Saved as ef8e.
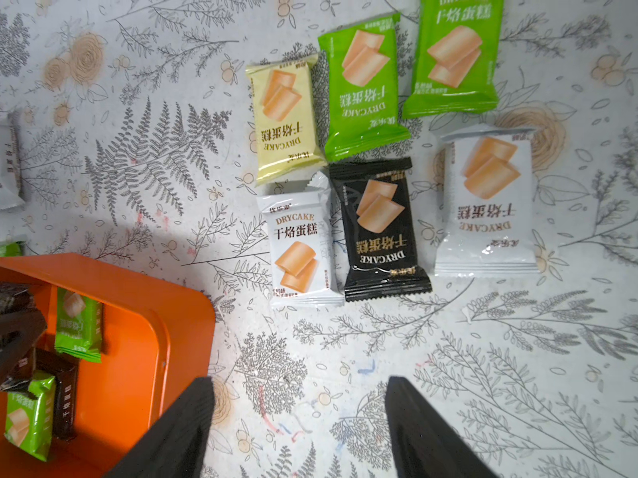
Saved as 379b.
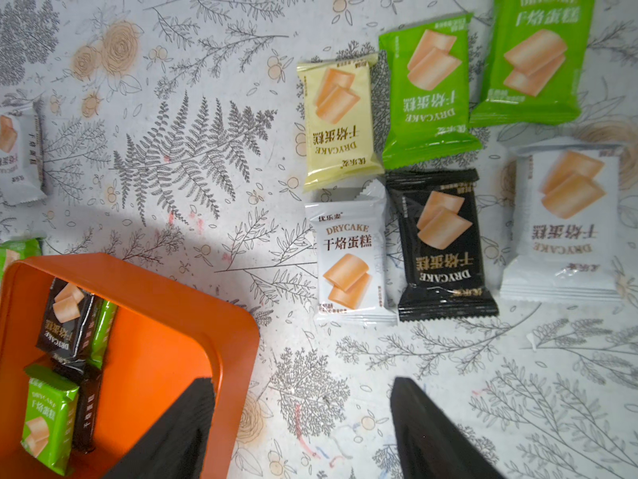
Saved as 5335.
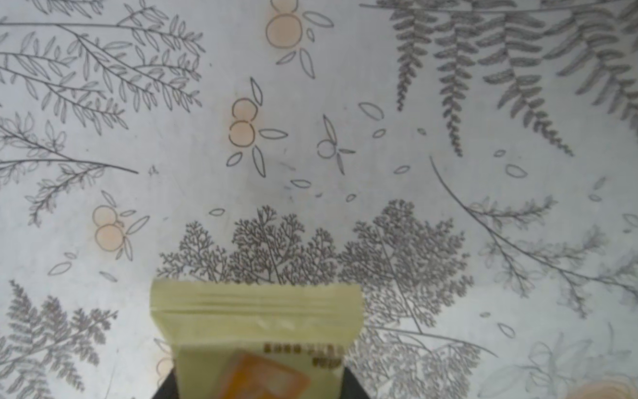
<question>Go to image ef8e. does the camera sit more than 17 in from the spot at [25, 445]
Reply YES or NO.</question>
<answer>NO.</answer>
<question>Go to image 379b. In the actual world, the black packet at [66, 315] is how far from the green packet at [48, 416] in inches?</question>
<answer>It comes to 3 in.</answer>
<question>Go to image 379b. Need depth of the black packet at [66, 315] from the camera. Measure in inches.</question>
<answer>8 in or so.</answer>
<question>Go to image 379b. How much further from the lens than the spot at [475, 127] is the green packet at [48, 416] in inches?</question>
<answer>The green packet at [48, 416] is farther by 1 in.</answer>
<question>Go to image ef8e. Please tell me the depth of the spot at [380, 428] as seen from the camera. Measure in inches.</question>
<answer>Close to 8 in.</answer>
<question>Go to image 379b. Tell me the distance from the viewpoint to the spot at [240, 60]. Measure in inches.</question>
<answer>I'd estimate 8 in.</answer>
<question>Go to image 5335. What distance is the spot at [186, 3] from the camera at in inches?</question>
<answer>4 in.</answer>
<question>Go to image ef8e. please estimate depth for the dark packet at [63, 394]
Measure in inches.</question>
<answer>About 9 in from the camera.</answer>
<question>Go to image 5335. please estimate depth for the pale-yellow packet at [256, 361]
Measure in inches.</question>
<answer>Its depth is about 3 in.</answer>
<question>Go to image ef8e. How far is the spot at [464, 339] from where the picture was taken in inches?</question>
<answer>About 7 in from the camera.</answer>
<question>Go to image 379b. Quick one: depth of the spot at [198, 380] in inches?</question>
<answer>3 in or so.</answer>
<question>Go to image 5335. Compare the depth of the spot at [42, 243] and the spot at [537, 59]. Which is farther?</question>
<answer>That's the spot at [537, 59].</answer>
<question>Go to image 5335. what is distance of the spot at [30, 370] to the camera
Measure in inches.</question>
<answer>I'd say 4 in.</answer>
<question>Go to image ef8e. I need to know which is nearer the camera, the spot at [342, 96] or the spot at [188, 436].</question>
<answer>It looks like the spot at [188, 436] is nearer.</answer>
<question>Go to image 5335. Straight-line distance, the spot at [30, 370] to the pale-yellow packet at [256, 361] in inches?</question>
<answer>~4 in</answer>
